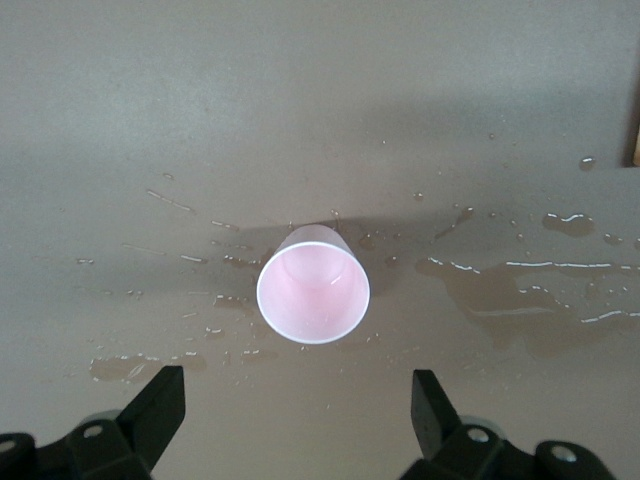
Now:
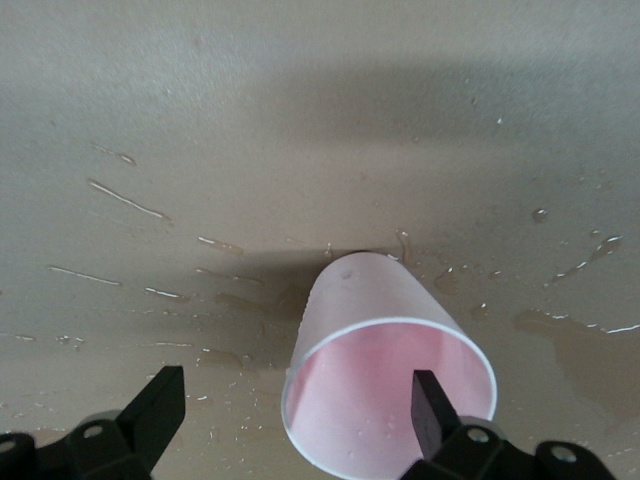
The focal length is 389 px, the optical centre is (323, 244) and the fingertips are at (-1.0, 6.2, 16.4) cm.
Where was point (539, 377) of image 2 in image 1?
[438, 306]
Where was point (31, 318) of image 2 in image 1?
[110, 279]
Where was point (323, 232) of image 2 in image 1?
[286, 214]
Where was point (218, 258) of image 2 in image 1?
[224, 234]
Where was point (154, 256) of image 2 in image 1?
[185, 234]
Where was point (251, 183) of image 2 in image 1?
[241, 186]
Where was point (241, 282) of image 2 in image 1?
[239, 248]
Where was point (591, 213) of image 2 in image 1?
[451, 193]
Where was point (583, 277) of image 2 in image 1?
[454, 235]
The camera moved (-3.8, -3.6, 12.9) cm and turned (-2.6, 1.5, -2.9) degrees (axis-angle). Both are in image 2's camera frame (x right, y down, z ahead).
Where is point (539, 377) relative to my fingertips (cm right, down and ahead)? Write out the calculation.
Same point in image 1: (438, 306)
Lens distortion: small
With the camera's turn undone = (438, 306) rotated by (2.6, -1.5, 2.9) degrees = (424, 293)
Shift in x = 424 − 539 = -115 px
Pixels from centre = 424 − 323 = 101 px
Depth = (focal length × move right − pixels from centre × move ahead) ÷ shift = (389 × (-3.8) − 101 × 12.9) ÷ (-115) = (-1478.2 − 1302.9) ÷ (-115) = -2781.1 ÷ (-115) = 24.2 cm
Right of the camera ≈ 13.6 cm
Down from the camera ≈ 8.4 cm
Offset = (right, down, depth) − fingertips = (13.6, 8.4, 24.2) − (-1.0, 6.2, 16.4) = (14.6, 2.2, 7.8) cm
If I closed now, would that point be between the fingertips? no
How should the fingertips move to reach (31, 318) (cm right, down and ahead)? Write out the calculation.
Same point in image 1: (110, 279)
Lens distortion: small
With the camera's turn undone = (110, 279) rotated by (2.6, -1.5, 2.9) degrees = (96, 250)
Shift in y = 250 − 318 = -68 px
Pixels from centre = 250 − 244 = 6 px
Depth = (focal length × move down − pixels from centre × move ahead) ÷ shift = (389 × (-3.6) − 6 × 12.9) ÷ (-68) = (-1400.4 − 77.4) ÷ (-68) = -1477.8 ÷ (-68) = 21.7 cm
Right of the camera ≈ -16.5 cm
Down from the camera ≈ 4.2 cm
Offset = (right, down, depth) − fingertips = (-16.5, 4.2, 21.7) − (-1.0, 6.2, 16.4) = (-15.5, -2.0, 5.3) cm
If I closed now, would that point be between the fingertips? no
